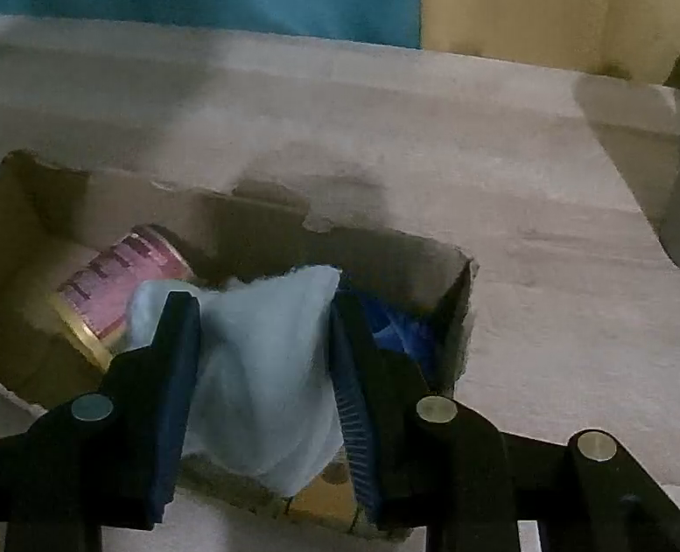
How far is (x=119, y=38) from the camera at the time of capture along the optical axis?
0.47 m

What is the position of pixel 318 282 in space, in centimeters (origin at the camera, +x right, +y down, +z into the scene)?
(-0.5, 0.1, 12.2)

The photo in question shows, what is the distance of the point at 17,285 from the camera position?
0.28 metres

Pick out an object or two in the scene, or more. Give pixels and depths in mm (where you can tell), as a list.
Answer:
- pale blue soft cloth (269, 380): 108 mm
- pink-labelled can (129, 284)
- blue packet (401, 337)

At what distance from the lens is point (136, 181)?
9.77 inches

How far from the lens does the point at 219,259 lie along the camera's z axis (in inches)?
10.50

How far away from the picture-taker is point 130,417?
0.08 m

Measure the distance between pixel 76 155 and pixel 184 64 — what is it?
0.458ft

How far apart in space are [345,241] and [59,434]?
6.93 inches

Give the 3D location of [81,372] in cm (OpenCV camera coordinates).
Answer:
(-13.0, 5.5, 25.5)

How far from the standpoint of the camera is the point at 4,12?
51.0 centimetres

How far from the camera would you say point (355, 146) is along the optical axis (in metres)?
0.37

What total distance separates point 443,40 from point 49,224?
35.4 cm

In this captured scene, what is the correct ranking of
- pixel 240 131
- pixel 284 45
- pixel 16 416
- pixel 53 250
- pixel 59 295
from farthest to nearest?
pixel 284 45
pixel 240 131
pixel 53 250
pixel 16 416
pixel 59 295

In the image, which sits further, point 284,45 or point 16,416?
point 284,45

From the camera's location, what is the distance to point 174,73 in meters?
0.43

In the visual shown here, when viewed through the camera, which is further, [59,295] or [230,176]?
[230,176]

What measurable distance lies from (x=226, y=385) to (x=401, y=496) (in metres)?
0.05
